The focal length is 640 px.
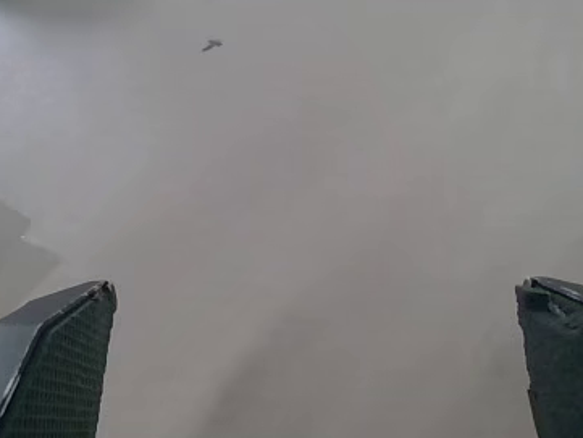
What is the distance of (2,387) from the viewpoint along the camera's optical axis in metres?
0.063

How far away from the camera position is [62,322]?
78mm

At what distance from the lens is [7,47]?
12.26 inches

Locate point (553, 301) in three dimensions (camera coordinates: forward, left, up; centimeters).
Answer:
(9.2, -3.7, -1.2)

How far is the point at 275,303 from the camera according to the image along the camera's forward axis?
16.7 centimetres

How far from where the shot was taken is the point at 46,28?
0.314m

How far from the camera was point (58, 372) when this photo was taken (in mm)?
74

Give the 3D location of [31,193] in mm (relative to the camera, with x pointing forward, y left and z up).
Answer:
(232, 97, 10)

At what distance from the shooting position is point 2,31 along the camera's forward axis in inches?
12.75

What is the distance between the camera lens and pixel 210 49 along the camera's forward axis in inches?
10.30

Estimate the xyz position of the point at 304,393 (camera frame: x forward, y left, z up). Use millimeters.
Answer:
(146, -3, -40)

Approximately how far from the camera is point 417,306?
0.153m
